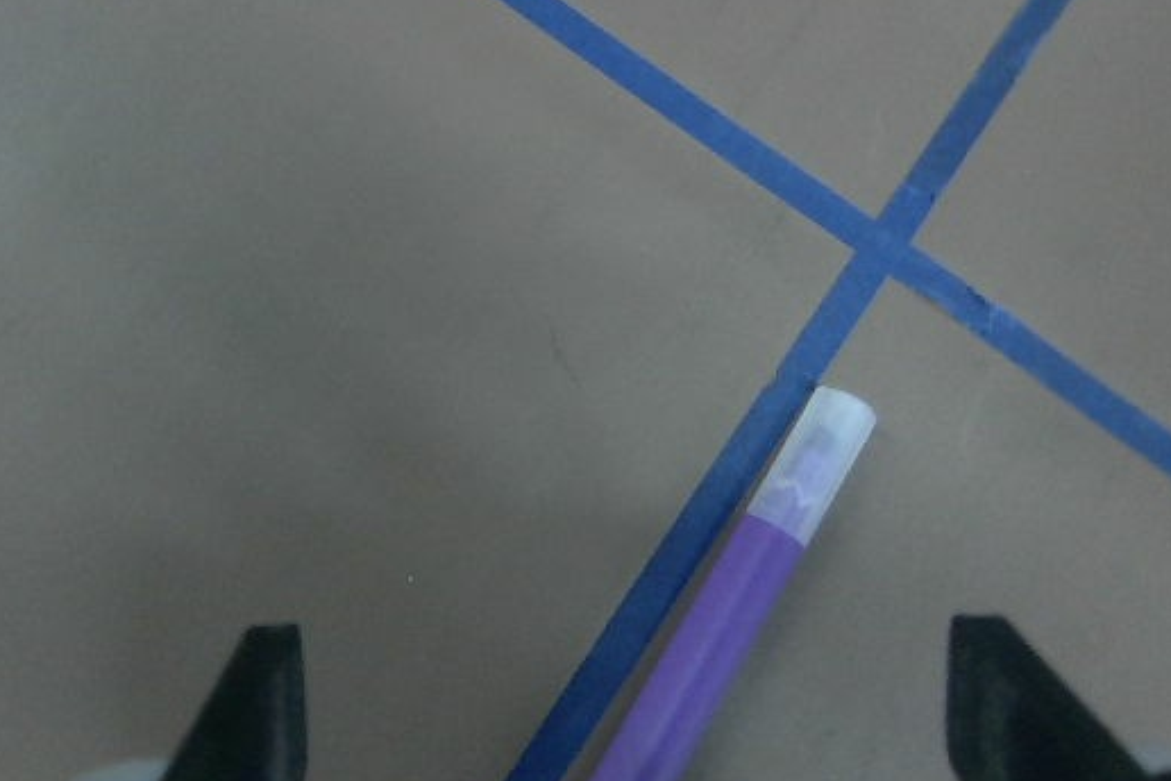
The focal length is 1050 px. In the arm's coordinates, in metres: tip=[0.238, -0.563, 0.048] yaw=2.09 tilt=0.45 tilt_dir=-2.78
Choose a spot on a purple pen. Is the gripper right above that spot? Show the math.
Purple pen: pixel (654, 743)
Going straight down, the gripper lands at: (575, 639)
Offset right in the picture ≈ 0.015 m
Offset up in the picture ≈ -0.020 m
Picture right, in the arm's axes = (cos(yaw), sin(yaw)) = (cos(2.09), sin(2.09)) = (-0.496, 0.868)
Picture up, in the arm's axes = (-sin(yaw), cos(yaw)) = (-0.868, -0.496)
Move = offset right · picture right + offset up · picture up = 0.015 · (-0.496, 0.868) + (-0.020) · (-0.868, -0.496) = (0.010, 0.023) m
Target = tip + move = (0.238, -0.563) + (0.010, 0.023) = (0.248, -0.540) m
Length of the move = √(0.010² + 0.023²) = 0.025 m
Lined up (within 0.02 m)? 0.025 ≥ 0.02, so no
